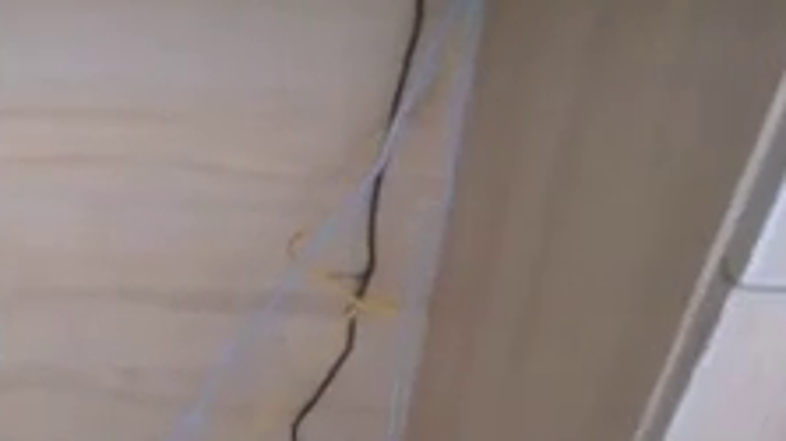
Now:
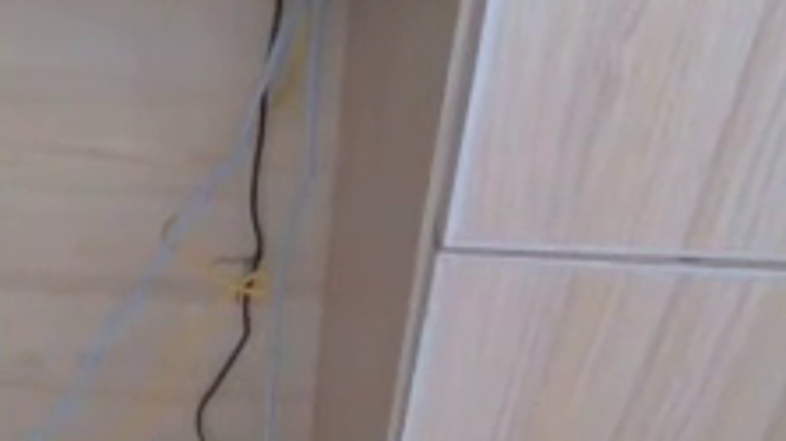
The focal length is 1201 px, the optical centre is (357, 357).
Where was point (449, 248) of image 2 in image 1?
[746, 285]
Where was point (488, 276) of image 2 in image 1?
[779, 313]
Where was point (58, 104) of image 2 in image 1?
[186, 122]
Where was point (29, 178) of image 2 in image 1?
[150, 196]
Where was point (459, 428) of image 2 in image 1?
out of view
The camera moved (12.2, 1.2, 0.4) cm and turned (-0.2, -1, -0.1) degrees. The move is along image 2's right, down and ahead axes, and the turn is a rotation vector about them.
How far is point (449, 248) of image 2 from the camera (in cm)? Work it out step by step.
Match in image 1: (746, 285)
Lens distortion: small
Without the rotation = (746, 285) rotated by (0.2, 1, 0.1) degrees = (770, 281)
Disparity in x = 770 - 449 = 321 px
Pixels from centre = 770 - 357 = 413 px
Depth = (focal length * move right - pixels from centre * move ahead) / disparity = (1201 * 12.2 - 413 * 0.4) / 321 = (14652.2 - 165.2) / 321 = 14487 / 321 = 45.1 cm
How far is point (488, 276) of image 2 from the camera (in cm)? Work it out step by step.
Match in image 1: (779, 313)
Lens distortion: small
Without the rotation = (779, 313) rotated by (0.2, 1, 0.1) degrees = (803, 309)
Disparity in x = 803 - 488 = 315 px
Pixels from centre = 803 - 357 = 446 px
Depth = (focal length * move right - pixels from centre * move ahead) / disparity = (1201 * 12.2 - 446 * 0.4) / 315 = (14652.2 - 178.4) / 315 = 14473.8 / 315 = 45.9 cm
